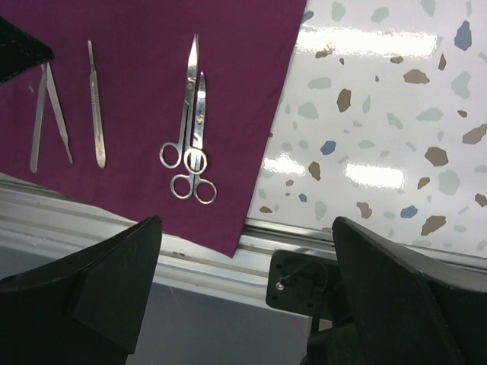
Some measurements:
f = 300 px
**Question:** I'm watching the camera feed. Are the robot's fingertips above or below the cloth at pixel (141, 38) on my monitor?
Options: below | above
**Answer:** below

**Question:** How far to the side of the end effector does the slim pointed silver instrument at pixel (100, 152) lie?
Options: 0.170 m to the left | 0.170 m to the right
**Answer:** 0.170 m to the left

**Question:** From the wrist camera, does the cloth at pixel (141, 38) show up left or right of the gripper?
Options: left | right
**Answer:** left

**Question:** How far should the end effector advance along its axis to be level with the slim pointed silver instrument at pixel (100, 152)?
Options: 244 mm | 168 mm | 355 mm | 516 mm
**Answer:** 168 mm

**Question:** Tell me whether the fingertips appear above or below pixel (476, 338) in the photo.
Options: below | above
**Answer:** above

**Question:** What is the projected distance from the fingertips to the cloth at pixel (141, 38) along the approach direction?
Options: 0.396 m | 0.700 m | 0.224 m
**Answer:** 0.224 m

